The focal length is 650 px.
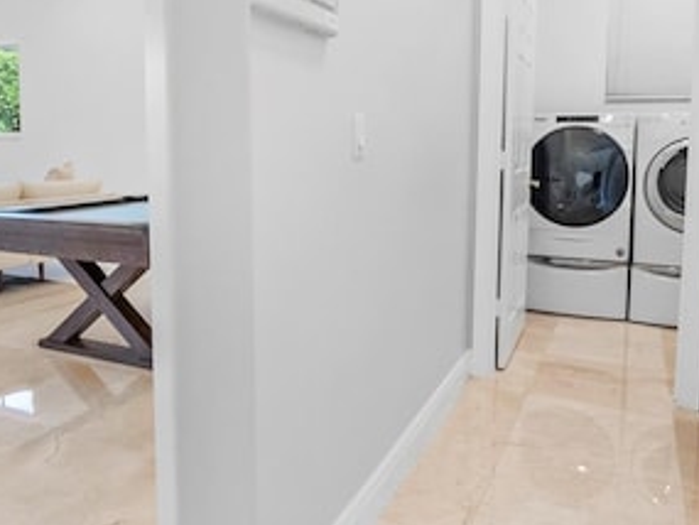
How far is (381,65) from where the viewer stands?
6.05 ft

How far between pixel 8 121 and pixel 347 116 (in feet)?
20.7

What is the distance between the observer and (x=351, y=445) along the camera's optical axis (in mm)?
1856

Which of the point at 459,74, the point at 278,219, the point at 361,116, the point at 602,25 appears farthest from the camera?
the point at 602,25

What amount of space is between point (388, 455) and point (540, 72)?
320cm

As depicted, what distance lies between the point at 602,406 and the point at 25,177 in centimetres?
598

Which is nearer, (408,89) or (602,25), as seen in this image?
(408,89)

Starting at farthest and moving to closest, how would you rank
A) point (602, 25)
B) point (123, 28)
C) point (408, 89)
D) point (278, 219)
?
point (123, 28) → point (602, 25) → point (408, 89) → point (278, 219)

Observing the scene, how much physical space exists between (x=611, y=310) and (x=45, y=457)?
3.25 metres

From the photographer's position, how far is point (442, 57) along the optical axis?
8.03 ft

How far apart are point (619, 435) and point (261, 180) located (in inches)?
77.4

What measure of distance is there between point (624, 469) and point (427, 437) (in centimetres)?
68

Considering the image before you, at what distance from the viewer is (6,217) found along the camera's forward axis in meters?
3.01

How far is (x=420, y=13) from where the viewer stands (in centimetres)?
217

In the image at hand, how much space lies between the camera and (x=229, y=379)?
1.16 metres

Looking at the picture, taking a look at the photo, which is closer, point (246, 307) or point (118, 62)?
point (246, 307)

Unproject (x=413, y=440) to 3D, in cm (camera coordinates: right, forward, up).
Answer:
(22, 234, -61)

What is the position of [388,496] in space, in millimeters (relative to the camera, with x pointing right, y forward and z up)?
(118, 2113, -719)

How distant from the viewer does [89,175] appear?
20.6 feet

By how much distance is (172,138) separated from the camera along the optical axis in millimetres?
982

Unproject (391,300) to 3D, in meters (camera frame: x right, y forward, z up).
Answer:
(0.13, 2.07, -0.11)

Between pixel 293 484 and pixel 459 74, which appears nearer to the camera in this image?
pixel 293 484

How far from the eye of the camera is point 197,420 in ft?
3.64
